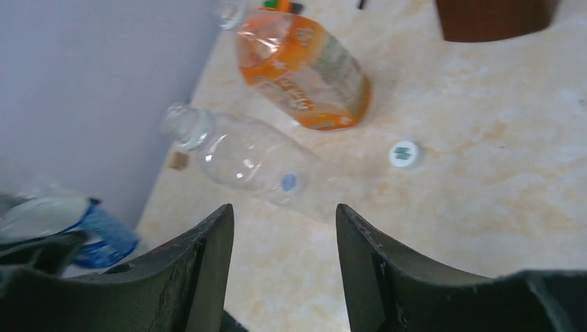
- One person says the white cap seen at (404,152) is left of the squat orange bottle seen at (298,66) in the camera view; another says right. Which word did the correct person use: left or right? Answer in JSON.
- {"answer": "right"}
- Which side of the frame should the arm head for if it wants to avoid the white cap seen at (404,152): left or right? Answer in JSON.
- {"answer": "left"}
